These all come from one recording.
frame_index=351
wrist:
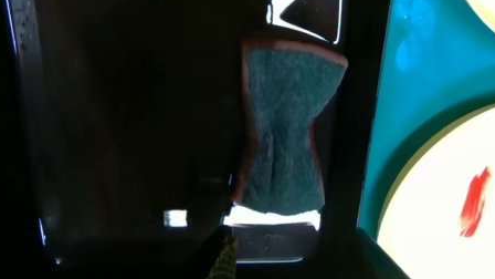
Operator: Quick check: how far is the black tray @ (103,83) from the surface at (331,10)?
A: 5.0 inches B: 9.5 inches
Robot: A
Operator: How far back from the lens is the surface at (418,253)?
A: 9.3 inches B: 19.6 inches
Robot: A
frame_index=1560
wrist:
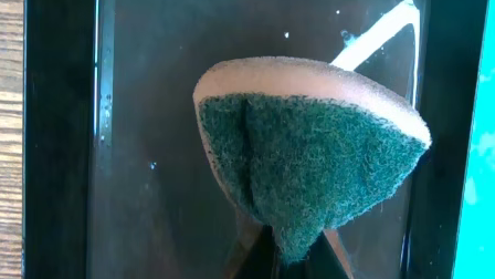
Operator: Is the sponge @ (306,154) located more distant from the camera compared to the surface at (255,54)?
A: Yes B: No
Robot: B
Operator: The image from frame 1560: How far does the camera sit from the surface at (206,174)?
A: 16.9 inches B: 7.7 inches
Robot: B
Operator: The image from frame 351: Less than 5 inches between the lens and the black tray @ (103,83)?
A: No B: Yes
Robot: A
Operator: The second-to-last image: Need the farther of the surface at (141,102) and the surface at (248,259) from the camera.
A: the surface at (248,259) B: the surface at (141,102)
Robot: A
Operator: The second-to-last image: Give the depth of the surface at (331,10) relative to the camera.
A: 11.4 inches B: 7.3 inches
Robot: B
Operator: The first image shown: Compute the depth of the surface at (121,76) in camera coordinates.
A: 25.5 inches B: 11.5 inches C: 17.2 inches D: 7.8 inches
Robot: D
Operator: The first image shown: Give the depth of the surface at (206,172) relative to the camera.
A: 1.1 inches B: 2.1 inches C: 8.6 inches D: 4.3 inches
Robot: C
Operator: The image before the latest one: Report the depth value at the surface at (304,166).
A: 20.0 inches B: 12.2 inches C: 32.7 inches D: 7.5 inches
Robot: D
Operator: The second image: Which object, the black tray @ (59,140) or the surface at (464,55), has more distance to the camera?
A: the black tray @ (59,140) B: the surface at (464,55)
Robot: A
